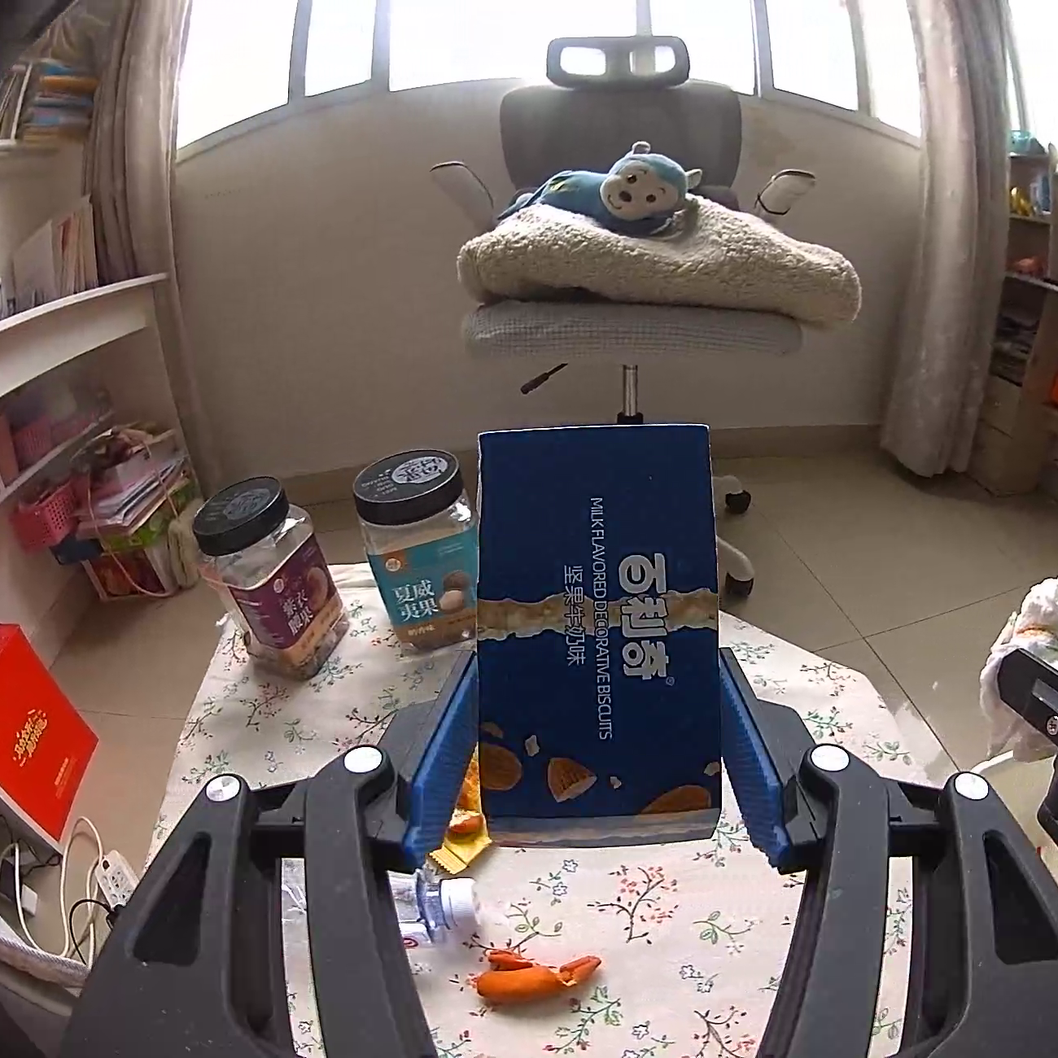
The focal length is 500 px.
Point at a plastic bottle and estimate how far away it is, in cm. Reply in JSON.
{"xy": [437, 898], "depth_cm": 21.6}
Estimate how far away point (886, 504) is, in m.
1.18
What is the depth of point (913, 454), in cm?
123.0
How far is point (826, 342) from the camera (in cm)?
128.4
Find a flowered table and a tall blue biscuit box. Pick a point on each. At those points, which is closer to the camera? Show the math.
Flowered table: pixel (688, 929), depth ≈ 22.9 cm
Tall blue biscuit box: pixel (600, 618), depth ≈ 10.7 cm
Depths: 10.7 < 22.9
Closer: tall blue biscuit box
